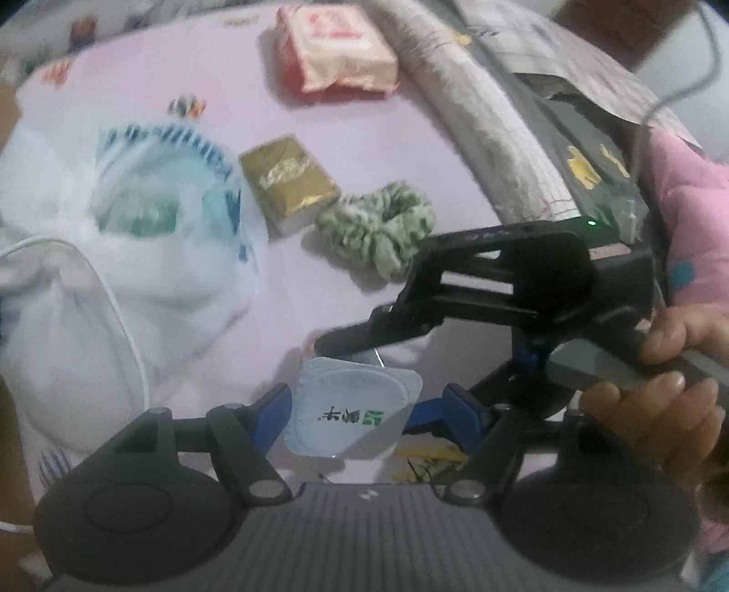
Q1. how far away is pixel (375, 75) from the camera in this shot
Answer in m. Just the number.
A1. 0.291

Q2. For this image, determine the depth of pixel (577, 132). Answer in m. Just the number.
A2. 0.367

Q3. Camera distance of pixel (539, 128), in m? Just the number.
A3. 0.314

